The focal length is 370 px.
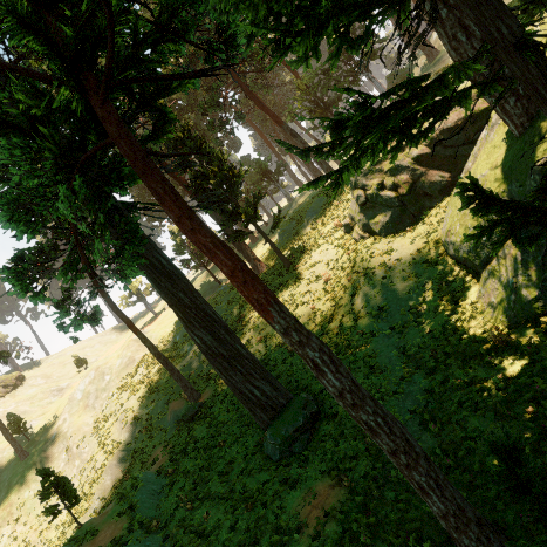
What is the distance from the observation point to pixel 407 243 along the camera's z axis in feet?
67.5

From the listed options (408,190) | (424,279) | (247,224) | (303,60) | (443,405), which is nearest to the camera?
(303,60)

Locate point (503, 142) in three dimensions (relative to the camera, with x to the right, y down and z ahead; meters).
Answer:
(8.17, -4.72, 14.11)

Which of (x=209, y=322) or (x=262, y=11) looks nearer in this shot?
(x=262, y=11)

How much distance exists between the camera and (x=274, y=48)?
6.66 m

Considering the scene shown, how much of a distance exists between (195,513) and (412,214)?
59.7 ft

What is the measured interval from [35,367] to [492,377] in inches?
3033

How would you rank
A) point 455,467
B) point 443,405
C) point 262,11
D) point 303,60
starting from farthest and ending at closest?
1. point 443,405
2. point 455,467
3. point 303,60
4. point 262,11

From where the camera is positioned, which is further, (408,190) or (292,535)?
(408,190)

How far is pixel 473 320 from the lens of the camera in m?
14.7

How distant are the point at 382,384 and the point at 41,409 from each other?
49.7 meters

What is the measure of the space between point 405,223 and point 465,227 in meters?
6.65

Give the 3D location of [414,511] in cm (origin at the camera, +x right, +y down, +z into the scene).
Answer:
(381, 652, 1066)

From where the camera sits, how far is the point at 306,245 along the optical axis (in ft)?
99.7

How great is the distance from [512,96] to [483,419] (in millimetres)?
10054

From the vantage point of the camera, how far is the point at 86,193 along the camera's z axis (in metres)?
8.92

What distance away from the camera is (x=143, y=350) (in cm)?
3887

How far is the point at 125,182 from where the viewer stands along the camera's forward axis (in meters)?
11.3

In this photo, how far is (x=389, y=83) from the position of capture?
50.0 m

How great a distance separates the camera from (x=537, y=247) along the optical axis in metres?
12.4

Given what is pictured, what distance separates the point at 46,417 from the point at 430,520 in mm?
46611

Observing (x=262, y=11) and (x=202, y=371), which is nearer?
(x=262, y=11)

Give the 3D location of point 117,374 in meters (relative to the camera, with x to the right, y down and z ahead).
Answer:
(-15.95, 10.22, 37.06)
